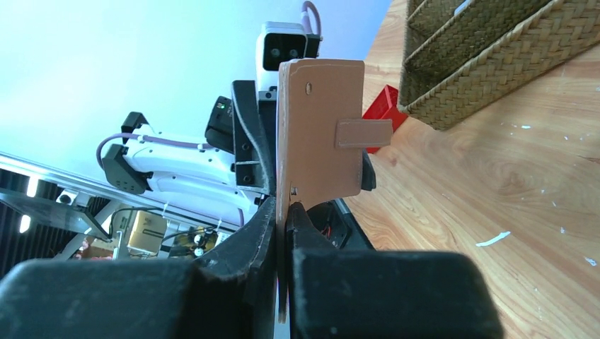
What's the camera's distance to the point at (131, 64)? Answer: About 29.1 in
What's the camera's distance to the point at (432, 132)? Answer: About 15.6 in
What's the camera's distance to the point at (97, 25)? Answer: About 27.7 in
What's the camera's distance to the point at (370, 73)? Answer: About 26.6 in
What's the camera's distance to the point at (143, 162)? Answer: About 18.1 in
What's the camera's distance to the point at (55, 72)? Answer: About 28.5 in
